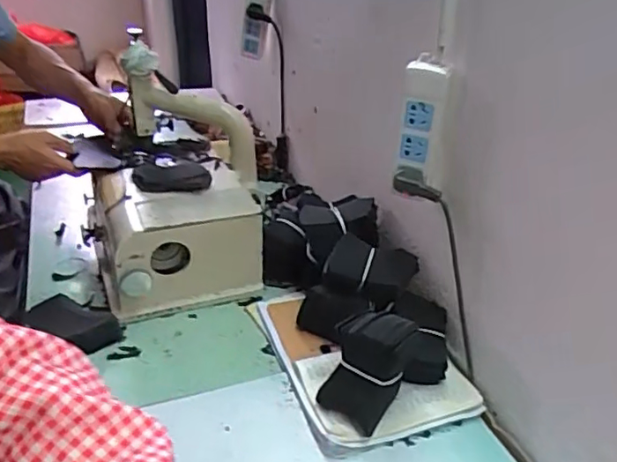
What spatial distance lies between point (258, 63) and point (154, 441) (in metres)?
1.066

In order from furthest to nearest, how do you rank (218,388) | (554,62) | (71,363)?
1. (218,388)
2. (554,62)
3. (71,363)

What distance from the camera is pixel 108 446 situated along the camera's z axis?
32.1 centimetres

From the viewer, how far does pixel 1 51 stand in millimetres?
1020

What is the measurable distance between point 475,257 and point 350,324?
17.7 cm

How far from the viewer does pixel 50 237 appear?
39.66 inches

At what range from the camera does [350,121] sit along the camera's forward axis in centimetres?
109.5

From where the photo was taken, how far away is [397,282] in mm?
765

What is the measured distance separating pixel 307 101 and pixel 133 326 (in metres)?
0.566

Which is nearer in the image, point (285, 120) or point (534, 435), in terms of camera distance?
point (534, 435)

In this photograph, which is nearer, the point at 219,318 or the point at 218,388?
the point at 218,388

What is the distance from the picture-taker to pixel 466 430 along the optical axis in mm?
695

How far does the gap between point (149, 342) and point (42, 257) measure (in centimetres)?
30.3

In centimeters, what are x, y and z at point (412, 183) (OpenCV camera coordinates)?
(12.6, -5.7, 69.7)

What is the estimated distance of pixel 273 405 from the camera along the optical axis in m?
0.719

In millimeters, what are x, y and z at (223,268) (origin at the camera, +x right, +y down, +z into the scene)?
(-129, 57, 871)

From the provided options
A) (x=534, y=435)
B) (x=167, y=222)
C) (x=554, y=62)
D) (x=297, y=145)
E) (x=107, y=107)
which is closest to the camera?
(x=554, y=62)

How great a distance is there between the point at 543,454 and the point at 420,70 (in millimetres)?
458

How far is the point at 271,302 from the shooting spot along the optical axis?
88.9 centimetres

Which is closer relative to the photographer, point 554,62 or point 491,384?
point 554,62

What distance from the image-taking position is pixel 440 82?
666 mm

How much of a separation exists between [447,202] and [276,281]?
0.338m

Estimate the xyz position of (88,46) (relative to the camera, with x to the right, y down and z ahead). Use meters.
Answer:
(-1.017, -0.854, 2.651)
